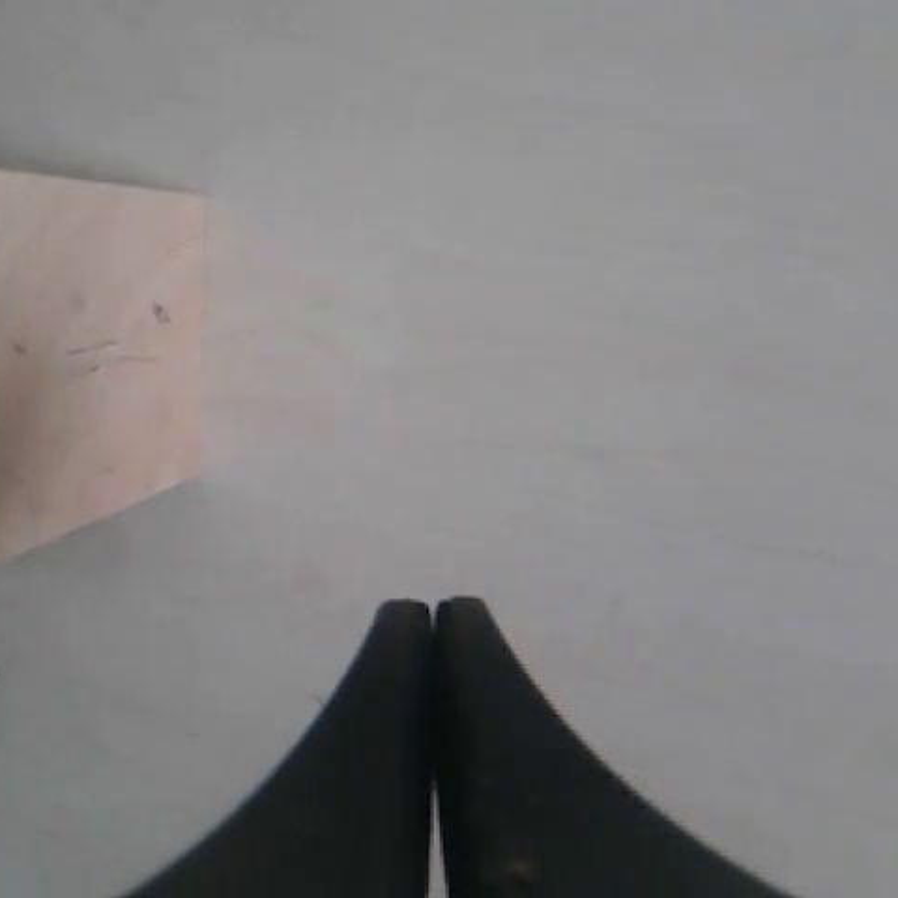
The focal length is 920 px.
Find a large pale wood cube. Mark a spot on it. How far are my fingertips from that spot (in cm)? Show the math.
Where the fingertips would meet: at (434, 673), depth ≈ 12.0 cm
Large pale wood cube: at (70, 289), depth ≈ 19.7 cm
Forward = object depth - fingertip depth = 19.7 - 12.0 = 7.7 cm
Right of the fingertips ≈ -7.6 cm
Down from the fingertips ≈ -6.0 cm
Straight-line distance = √(forward² + right² + down²) = √(7.7² + (-7.6)² + (-6.0)²) = 12.4 cm
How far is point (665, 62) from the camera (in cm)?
20.9
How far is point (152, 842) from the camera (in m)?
0.290
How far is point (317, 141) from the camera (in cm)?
23.5
